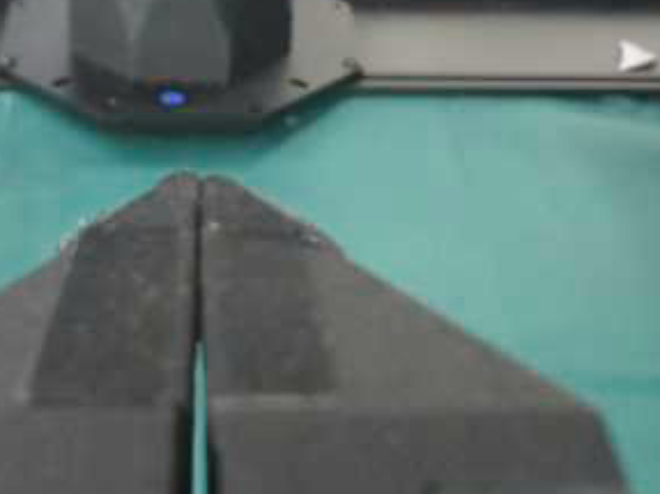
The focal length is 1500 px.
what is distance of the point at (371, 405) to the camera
97 millimetres

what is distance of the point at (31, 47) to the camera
813 millimetres

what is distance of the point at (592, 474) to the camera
89 millimetres

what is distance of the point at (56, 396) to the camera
97 millimetres

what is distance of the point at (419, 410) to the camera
97 millimetres

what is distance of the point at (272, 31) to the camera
798 millimetres

